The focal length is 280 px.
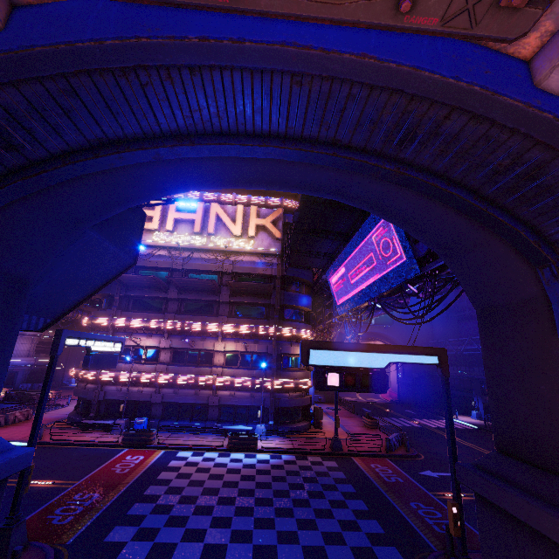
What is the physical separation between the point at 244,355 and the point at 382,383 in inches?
746

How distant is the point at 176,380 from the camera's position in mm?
24438

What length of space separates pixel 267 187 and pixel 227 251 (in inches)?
777

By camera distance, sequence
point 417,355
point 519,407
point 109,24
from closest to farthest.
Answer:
1. point 109,24
2. point 519,407
3. point 417,355

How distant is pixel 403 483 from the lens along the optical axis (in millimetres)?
16578

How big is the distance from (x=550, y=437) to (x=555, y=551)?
6.86ft

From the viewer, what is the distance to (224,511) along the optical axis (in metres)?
12.6

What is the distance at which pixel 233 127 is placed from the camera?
6125 millimetres

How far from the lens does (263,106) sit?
18.4 ft

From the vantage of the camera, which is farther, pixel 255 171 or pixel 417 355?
pixel 417 355

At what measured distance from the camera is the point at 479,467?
759cm

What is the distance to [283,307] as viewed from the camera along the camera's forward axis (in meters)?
28.2

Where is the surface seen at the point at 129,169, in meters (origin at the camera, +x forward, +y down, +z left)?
(7.46, -2.92, 4.00)

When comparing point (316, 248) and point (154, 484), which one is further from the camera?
point (316, 248)

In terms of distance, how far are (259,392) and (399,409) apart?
29215 millimetres

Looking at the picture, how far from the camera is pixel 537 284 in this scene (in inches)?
260

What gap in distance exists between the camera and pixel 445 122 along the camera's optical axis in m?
5.20

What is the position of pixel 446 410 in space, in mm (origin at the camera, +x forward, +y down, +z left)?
(9664, 4545, -5783)

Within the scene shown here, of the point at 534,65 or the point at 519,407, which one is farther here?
the point at 519,407

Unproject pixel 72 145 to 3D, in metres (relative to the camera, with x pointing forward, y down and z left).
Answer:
(5.79, -2.78, 4.29)

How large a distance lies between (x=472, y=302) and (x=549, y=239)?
10.1ft

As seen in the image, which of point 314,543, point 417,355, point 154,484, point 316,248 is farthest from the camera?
point 316,248

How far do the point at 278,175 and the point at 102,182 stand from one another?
4835 mm
